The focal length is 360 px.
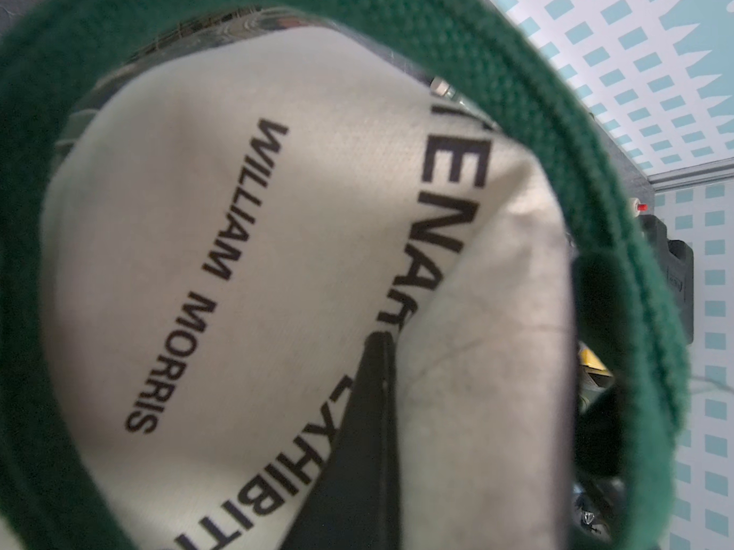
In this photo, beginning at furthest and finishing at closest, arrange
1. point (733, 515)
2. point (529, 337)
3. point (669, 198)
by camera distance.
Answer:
point (669, 198), point (733, 515), point (529, 337)

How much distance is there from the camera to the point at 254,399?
0.104 meters

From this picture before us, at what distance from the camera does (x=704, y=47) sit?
1.709ft

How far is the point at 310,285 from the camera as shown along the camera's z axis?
0.099m

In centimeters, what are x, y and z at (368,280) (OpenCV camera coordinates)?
(0.1, 0.1, 9.5)

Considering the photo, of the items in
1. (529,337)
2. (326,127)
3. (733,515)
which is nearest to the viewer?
(529,337)

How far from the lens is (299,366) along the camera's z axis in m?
0.103

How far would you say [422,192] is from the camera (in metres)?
0.084

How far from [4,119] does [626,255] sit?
0.434 feet

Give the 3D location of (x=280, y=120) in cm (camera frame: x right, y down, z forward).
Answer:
(-2.1, -3.6, 8.6)

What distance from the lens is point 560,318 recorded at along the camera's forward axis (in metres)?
0.066

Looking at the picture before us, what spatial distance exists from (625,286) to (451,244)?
1.35 inches

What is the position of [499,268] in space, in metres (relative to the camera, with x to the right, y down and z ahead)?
(0.025, -0.001, 0.068)

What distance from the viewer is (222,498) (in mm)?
102

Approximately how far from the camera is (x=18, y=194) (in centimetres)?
8.2

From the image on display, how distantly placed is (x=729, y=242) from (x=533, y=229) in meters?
0.990

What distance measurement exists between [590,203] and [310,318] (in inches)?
2.80

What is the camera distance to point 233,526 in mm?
100

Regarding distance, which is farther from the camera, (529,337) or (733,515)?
(733,515)

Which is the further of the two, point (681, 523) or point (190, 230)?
point (681, 523)

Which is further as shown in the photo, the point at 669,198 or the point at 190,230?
the point at 669,198

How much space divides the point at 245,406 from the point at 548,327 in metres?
0.082
